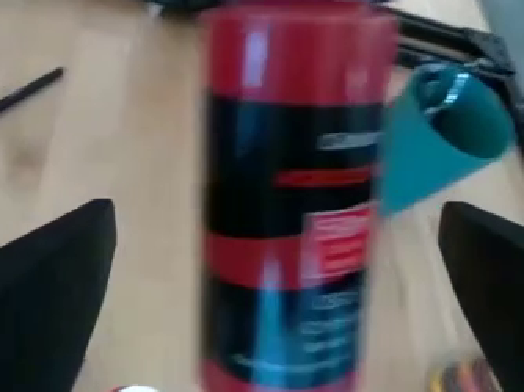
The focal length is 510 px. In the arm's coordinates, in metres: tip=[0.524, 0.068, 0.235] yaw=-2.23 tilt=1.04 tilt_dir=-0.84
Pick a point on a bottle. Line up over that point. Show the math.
Bottle: pixel (295, 218)
Going straight down, the gripper lands at: (285, 221)
Error right in the image ≈ -0.008 m
Error up in the image ≈ -0.013 m
Image right, in the arm's axes = (cos(yaw), sin(yaw)) = (cos(-2.23), sin(-2.23)) = (-0.612, -0.790)
Image up, in the arm's axes = (-sin(yaw), cos(yaw)) = (0.790, -0.612)
Move = error right · image right + error up · image up = -0.008 · (-0.612, -0.790) + (-0.013) · (0.790, -0.612) = (-0.005, 0.014) m
Goal = tip + move = (0.524, 0.068) + (-0.005, 0.014) = (0.519, 0.082) m
Distance to move = √((-0.005)² + 0.014²) = 0.015 m
Lined up to begin with (within 0.02 m)? 0.015 < 0.02, so yes
